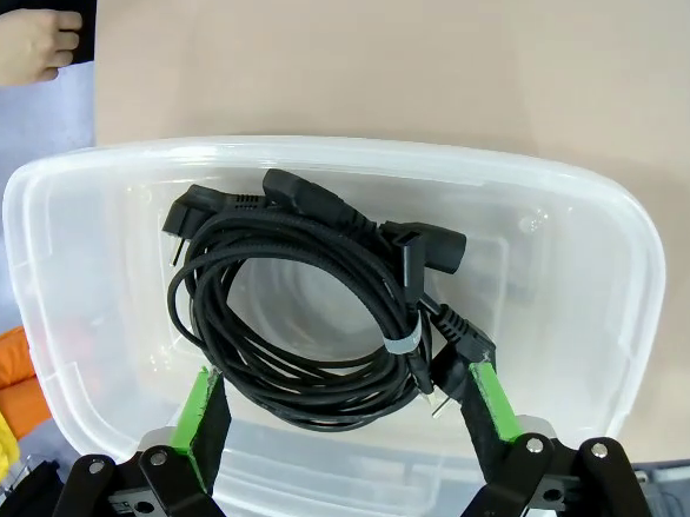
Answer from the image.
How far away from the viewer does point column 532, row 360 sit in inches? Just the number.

10.2

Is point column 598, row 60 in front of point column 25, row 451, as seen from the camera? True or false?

true

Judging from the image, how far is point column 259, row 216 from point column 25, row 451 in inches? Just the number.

120.2

